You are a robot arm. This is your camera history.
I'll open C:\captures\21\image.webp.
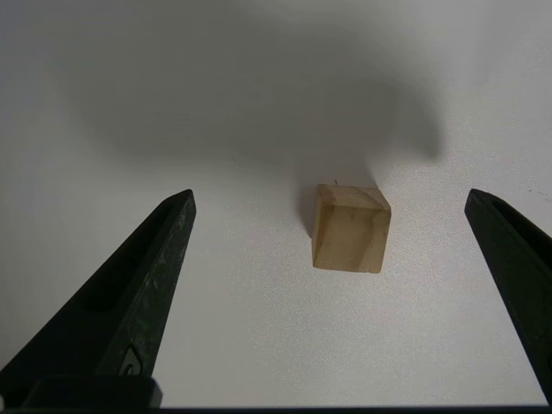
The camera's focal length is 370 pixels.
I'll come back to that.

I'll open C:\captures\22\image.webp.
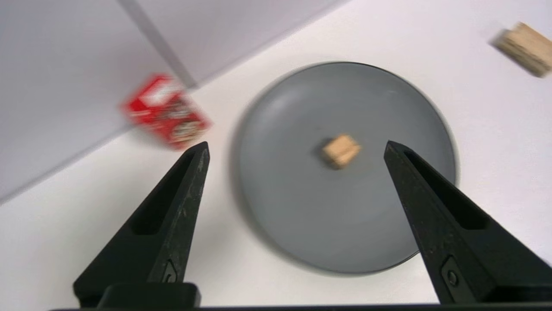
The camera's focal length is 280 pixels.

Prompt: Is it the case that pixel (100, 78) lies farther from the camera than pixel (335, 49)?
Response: no

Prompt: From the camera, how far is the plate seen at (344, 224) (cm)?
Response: 29.0 cm or so.

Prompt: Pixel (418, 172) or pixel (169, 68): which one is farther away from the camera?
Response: Pixel (169, 68) is farther.

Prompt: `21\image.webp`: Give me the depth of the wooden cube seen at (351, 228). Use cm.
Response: I'd estimate 12.8 cm.

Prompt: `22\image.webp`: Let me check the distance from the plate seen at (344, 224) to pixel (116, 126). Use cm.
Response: About 30.6 cm, straight-line.

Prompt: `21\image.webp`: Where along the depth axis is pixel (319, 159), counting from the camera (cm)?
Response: Close to 14.6 cm.

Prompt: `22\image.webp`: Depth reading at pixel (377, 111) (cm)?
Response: Close to 32.0 cm.

